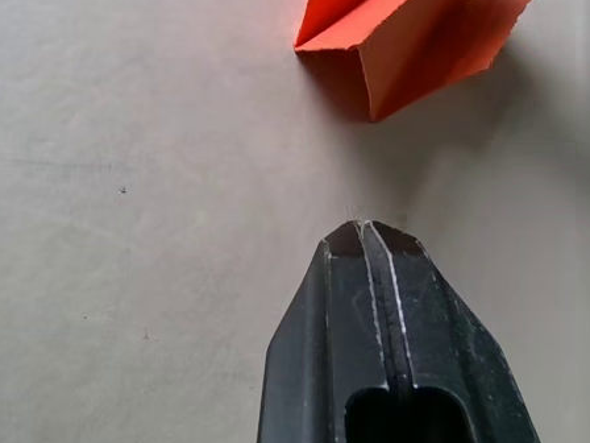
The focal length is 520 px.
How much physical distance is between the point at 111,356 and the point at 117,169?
41 mm

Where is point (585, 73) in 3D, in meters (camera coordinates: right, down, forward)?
(0.131, -0.067, 0.224)

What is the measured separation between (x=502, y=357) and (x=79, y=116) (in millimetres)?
100

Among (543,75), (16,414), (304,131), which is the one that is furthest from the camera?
(543,75)

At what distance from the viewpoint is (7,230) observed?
0.336 ft

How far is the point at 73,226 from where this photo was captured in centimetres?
10.8

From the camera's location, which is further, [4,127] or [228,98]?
[228,98]

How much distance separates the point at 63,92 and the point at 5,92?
11 millimetres

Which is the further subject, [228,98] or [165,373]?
[228,98]

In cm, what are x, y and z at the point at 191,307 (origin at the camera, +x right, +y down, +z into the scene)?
(-2.1, 1.8, 11.0)

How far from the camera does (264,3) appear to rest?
159mm

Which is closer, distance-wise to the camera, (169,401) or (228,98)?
(169,401)

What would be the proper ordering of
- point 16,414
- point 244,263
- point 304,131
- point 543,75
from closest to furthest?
1. point 16,414
2. point 244,263
3. point 304,131
4. point 543,75

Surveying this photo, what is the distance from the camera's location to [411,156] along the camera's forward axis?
15.6cm

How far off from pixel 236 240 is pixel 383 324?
6.1cm

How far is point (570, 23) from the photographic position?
0.788ft

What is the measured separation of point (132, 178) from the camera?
11.7 centimetres

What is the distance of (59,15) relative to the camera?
0.129 m

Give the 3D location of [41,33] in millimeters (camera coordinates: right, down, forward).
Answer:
(-60, -45, 125)

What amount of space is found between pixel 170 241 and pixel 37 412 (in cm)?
4.0

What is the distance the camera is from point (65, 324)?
3.92 inches

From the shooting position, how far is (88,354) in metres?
0.099
